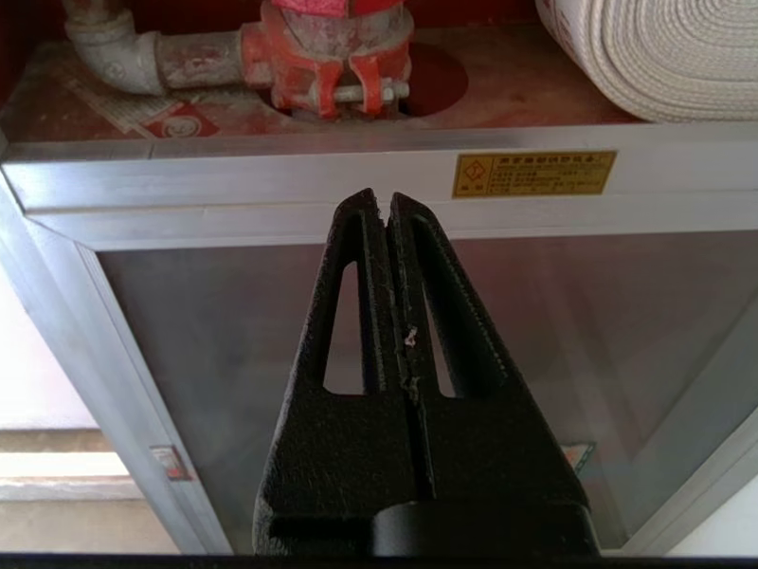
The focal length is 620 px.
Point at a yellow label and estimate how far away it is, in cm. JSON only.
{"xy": [533, 173], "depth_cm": 35.9}
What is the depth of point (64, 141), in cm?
36.6
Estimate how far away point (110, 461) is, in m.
1.079
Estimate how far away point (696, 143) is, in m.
0.344
